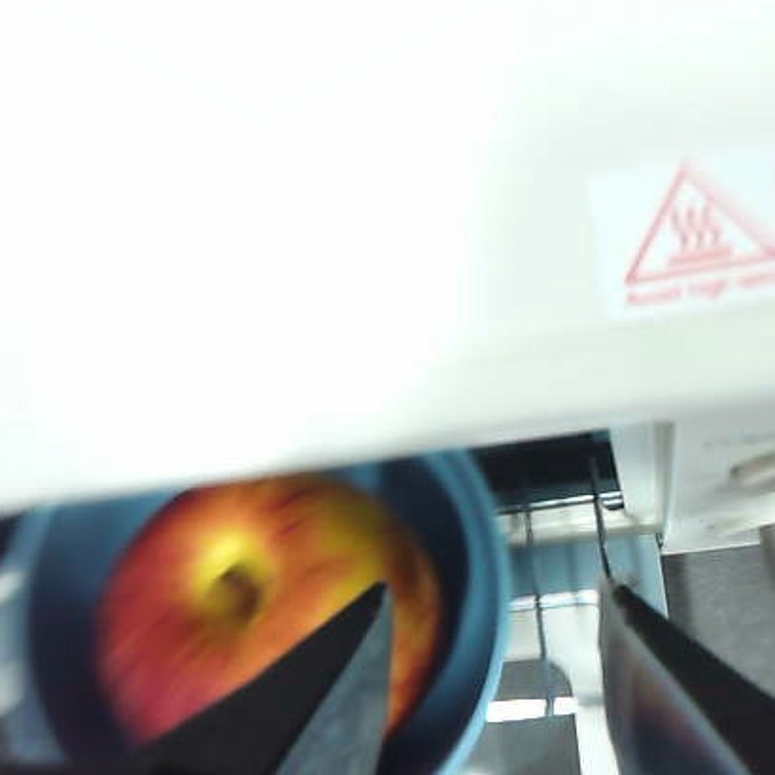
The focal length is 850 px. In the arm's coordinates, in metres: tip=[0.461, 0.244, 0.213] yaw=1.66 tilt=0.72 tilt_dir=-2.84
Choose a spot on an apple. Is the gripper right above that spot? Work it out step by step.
Apple: at (244, 594)
Going straight down, the gripper lands at: (580, 670)
Gap right in the picture: about -0.063 m
Gap up in the picture: about 0.009 m
Picture right, in the arm's axes = (cos(yaw), sin(yaw)) = (cos(1.66), sin(1.66)) = (-0.089, 0.996)
Picture up, in the arm's axes = (-sin(yaw), cos(yaw)) = (-0.996, -0.089)
Move = gap right * picture right + gap up * picture up = -0.063 * (-0.089, 0.996) + 0.009 * (-0.996, -0.089) = (-0.003, -0.064) m
Target = tip + move = (0.461, 0.244) + (-0.003, -0.064) = (0.458, 0.180) m
Distance to move = sqrt((-0.003)^2 + (-0.064)^2) = 0.064 m
Lined up (within 0.02 m)? 0.064 >= 0.02, so no
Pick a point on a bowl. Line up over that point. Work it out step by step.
Bowl: at (471, 577)
Going straight down, the gripper lands at: (580, 670)
Gap right in the picture: about -0.020 m
Gap up in the picture: about 0.017 m
Picture right, in the arm's axes = (cos(yaw), sin(yaw)) = (cos(1.66), sin(1.66)) = (-0.089, 0.996)
Picture up, in the arm's axes = (-sin(yaw), cos(yaw)) = (-0.996, -0.089)
Move = gap right * picture right + gap up * picture up = -0.020 * (-0.089, 0.996) + 0.017 * (-0.996, -0.089) = (-0.015, -0.021) m
Target = tip + move = (0.461, 0.244) + (-0.015, -0.021) = (0.446, 0.223) m
Distance to move = sqrt((-0.015)^2 + (-0.021)^2) = 0.026 m
Lined up before the move (within 0.02 m)? 0.026 >= 0.02, so no
